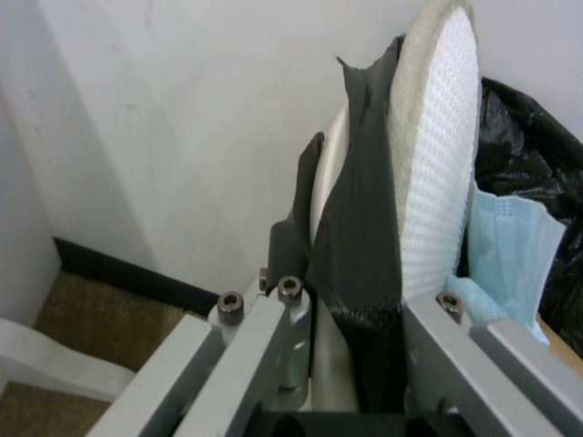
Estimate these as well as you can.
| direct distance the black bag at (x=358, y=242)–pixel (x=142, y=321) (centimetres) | 40.3 |
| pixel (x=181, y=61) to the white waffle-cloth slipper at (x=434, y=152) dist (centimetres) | 16.5 |
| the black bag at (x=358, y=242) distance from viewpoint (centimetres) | 9.3 |
